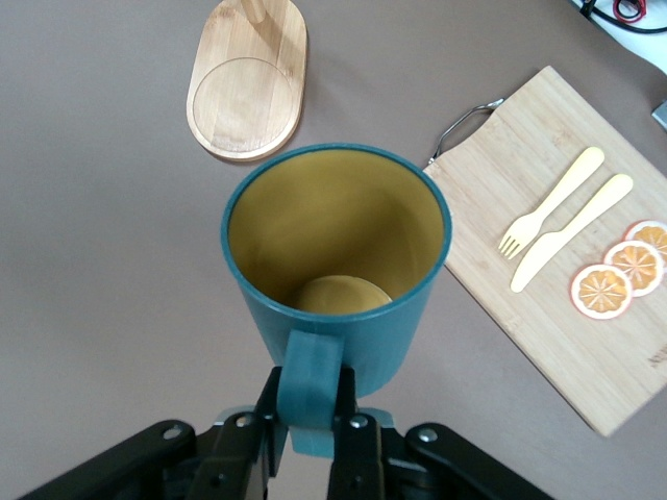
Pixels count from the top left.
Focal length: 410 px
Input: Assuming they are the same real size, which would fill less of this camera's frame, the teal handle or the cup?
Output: the cup
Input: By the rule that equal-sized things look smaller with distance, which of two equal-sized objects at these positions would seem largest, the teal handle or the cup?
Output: the teal handle
